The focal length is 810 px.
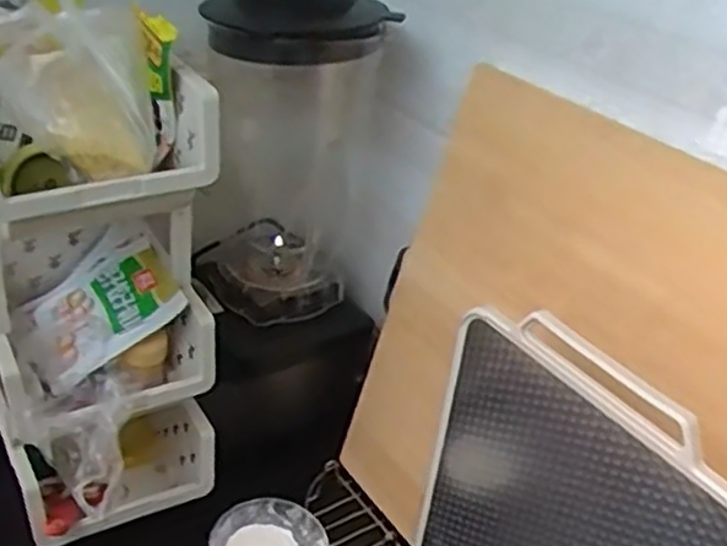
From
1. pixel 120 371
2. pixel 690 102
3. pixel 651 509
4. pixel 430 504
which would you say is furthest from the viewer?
pixel 430 504

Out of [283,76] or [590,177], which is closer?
[590,177]

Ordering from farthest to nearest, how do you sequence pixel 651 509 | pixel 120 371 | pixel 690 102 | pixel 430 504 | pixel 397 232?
pixel 397 232
pixel 430 504
pixel 120 371
pixel 690 102
pixel 651 509

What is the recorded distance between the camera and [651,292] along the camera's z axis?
0.656m

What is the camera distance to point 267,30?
765 millimetres

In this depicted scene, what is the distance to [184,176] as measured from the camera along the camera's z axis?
65.9cm

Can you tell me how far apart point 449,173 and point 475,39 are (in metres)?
0.145

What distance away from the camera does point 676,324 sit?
641mm

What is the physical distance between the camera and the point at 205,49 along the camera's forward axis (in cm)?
83.2

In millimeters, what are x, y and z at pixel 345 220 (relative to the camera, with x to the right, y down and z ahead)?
(-23, -64, 994)

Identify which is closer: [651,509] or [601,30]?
[651,509]

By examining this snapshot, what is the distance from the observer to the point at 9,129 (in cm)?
70.6

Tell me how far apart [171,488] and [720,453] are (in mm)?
530

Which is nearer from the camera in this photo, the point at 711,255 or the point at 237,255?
the point at 711,255

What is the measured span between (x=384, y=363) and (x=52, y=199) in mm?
449

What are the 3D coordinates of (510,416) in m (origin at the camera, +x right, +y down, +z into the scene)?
(0.128, 0.126, 0.718)

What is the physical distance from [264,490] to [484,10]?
1.871 feet

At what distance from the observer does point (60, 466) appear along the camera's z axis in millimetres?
693

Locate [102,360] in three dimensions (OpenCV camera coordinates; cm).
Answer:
(-25.3, 8.5, 77.8)

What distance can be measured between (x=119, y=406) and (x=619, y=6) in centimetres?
55.6

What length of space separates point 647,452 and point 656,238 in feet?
0.546

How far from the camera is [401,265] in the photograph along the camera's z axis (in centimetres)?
89.7

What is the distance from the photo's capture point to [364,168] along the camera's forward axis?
959 mm
